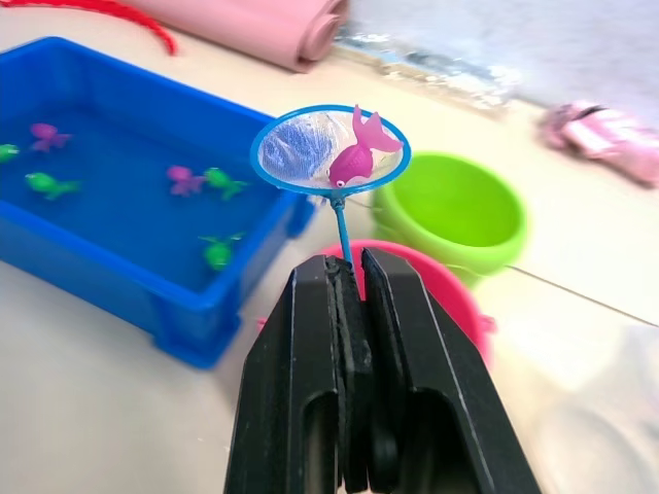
The distance of point [145, 24] from the pink fish located at [355, 154] is about 58.2 centimetres.
Between the pink fish located at [355, 154] and point [390, 277], the lens is nearest to point [390, 277].
Of the pair point [46, 199] and point [534, 151], the one farther out is point [534, 151].
The distance between the lens and point [145, 24] is 59.7 centimetres.
Point [381, 294] sits 7.0 centimetres from the camera.
Measured from the camera, point [337, 136] is 18.7 centimetres away.
